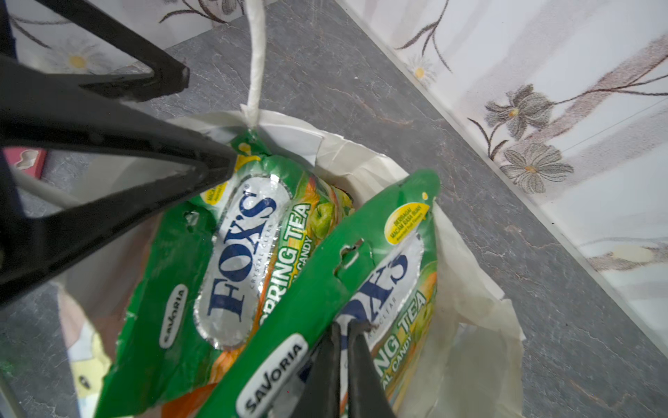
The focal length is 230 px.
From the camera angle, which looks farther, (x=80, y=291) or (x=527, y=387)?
(x=527, y=387)

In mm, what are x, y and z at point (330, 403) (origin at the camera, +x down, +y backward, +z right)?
(48, -59, -3)

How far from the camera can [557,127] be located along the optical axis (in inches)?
15.29

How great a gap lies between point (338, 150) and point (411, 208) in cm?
5.1

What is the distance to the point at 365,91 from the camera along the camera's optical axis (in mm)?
463

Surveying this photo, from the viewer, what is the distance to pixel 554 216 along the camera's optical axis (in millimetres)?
470

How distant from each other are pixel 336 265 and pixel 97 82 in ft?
0.475

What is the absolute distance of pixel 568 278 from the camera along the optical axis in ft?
1.399

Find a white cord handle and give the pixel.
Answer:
(257,54)

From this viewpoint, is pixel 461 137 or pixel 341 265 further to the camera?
pixel 461 137

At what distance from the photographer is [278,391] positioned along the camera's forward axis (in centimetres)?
7.1

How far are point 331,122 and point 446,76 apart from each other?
9.96 inches

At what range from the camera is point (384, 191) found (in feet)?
0.370

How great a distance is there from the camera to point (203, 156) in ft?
0.297

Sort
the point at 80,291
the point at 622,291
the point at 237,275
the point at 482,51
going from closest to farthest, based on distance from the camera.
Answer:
the point at 80,291 → the point at 237,275 → the point at 482,51 → the point at 622,291

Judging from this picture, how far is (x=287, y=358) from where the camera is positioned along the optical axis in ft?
0.239

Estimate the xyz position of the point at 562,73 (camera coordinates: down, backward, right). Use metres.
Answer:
(-0.175, -0.348, 0.324)

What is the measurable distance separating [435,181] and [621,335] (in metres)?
0.575
